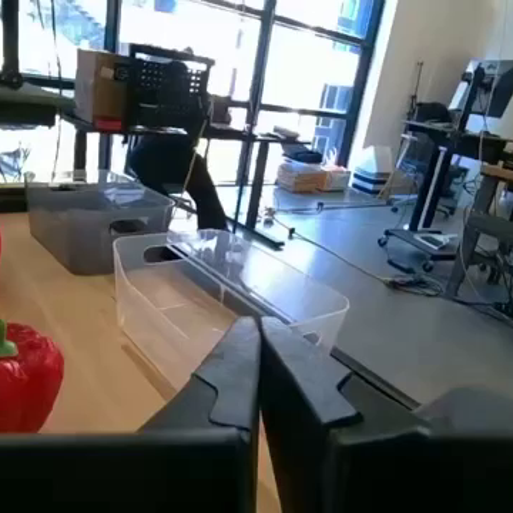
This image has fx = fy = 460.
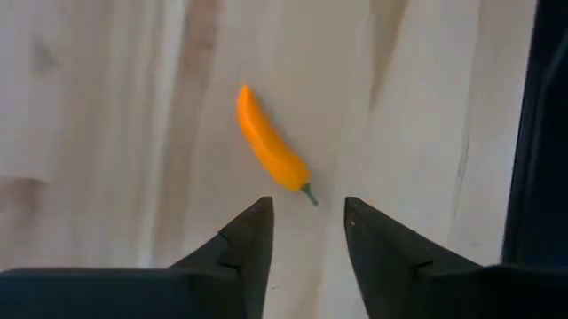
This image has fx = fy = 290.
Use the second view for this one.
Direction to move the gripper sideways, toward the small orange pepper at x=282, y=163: left.
